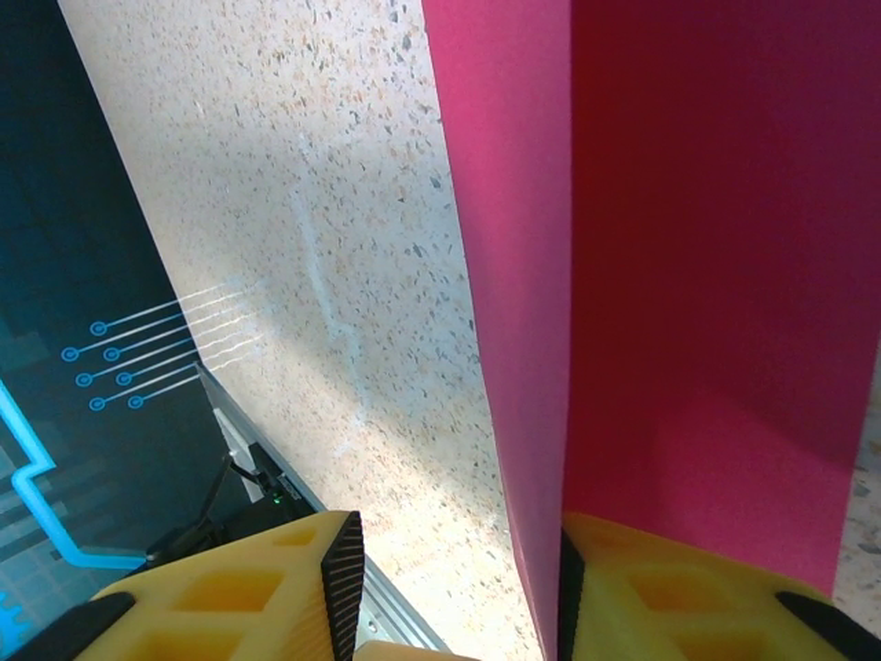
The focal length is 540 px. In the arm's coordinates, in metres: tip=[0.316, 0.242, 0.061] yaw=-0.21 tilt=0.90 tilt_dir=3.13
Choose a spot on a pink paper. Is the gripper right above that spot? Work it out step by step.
Pink paper: pixel (500, 54)
Spot straight below the gripper: (616, 414)
Error right in the image ≈ -0.042 m
Error up in the image ≈ 0.066 m
Image right, in the arm's axes = (cos(yaw), sin(yaw)) = (cos(-0.21), sin(-0.21)) = (0.978, -0.208)
Image up, in the arm's axes = (-sin(yaw), cos(yaw)) = (0.208, 0.978)
Move = error right × image right + error up × image up = -0.042 × (0.978, -0.208) + 0.066 × (0.208, 0.978) = (-0.027, 0.073) m
New position = tip + move = (0.316, 0.242) + (-0.027, 0.073) = (0.289, 0.315) m
Distance to move = √((-0.027)² + 0.073²) = 0.078 m
Lined up (within 0.02 m)? 0.078 ≥ 0.02, so no
